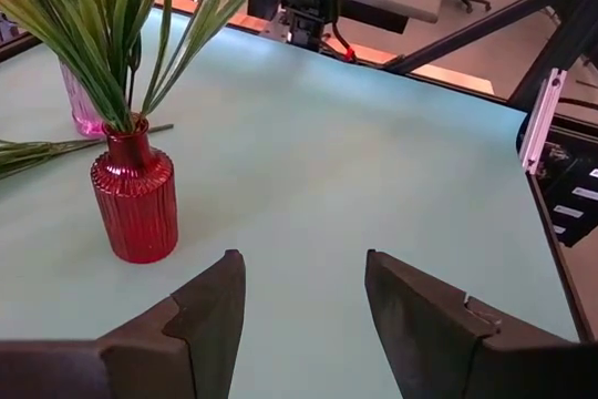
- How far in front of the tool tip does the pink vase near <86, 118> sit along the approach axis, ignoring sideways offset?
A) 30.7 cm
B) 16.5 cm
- A
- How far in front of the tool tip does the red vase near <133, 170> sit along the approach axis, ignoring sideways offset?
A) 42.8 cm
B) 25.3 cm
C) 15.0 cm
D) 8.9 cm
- C
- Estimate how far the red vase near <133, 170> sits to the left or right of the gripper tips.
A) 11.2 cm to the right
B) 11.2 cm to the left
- B
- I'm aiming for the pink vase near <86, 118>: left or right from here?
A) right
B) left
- B
